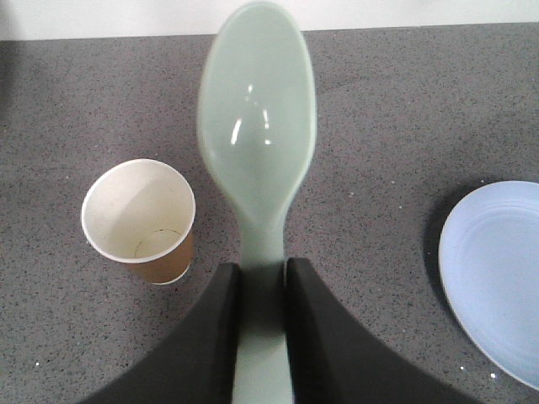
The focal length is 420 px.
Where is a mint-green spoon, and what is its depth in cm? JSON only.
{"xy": [257, 135], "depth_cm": 12.1}
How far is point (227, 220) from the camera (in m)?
0.469
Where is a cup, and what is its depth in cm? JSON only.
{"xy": [141, 219], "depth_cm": 41.9}
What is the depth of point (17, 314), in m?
0.412
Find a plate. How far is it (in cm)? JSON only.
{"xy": [497, 273], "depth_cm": 44.6}
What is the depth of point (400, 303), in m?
0.435
